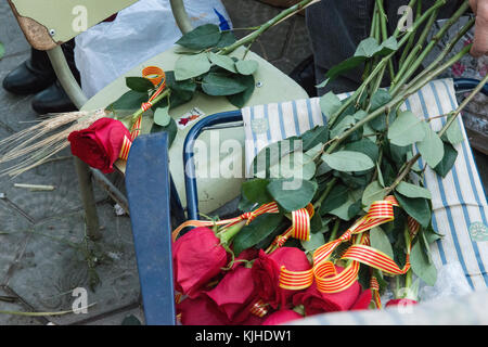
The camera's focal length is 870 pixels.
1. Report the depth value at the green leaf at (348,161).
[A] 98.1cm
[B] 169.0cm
[A] 98.1cm
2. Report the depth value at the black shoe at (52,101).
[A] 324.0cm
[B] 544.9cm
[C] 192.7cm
[C] 192.7cm
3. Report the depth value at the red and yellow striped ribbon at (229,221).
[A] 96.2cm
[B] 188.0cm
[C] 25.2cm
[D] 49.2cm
[A] 96.2cm
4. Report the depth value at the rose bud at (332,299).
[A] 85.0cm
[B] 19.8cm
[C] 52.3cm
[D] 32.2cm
[A] 85.0cm
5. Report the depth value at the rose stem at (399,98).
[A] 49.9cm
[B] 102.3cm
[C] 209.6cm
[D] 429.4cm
[B] 102.3cm
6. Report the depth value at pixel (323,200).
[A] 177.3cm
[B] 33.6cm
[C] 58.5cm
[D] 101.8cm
[D] 101.8cm
